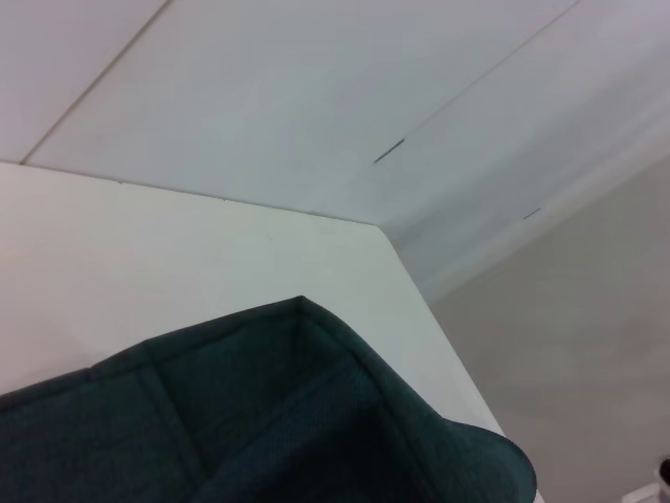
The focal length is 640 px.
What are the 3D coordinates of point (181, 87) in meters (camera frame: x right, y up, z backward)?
(-0.104, 0.119, -0.455)

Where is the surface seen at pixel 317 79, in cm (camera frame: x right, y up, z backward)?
(-0.9, 14.4, -52.5)

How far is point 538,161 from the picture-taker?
40.68 inches

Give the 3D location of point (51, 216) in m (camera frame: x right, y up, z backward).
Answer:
(-0.190, 0.026, -0.442)

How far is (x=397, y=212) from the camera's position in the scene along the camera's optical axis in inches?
36.52

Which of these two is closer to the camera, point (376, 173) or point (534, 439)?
point (376, 173)

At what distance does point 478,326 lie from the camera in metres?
1.65

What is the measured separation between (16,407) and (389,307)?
537 millimetres

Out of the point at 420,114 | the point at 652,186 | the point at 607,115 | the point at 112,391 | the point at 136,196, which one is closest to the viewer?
the point at 112,391

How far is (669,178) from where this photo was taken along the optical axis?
1.46 m

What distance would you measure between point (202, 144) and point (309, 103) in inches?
3.88

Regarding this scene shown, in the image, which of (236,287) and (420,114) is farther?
(420,114)

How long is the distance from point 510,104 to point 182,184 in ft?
1.35

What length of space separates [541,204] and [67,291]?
3.560 feet

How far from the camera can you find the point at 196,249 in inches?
21.79

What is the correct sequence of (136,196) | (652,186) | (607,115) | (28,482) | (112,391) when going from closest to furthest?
(28,482)
(112,391)
(136,196)
(607,115)
(652,186)

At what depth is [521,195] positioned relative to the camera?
46.29 inches

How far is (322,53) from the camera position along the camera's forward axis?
49.8cm

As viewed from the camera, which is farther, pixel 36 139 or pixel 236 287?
pixel 236 287

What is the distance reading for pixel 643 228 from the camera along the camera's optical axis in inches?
58.74

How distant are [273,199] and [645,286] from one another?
1144 millimetres

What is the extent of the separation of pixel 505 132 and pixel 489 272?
0.83m

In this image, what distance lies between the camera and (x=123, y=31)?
1.263ft
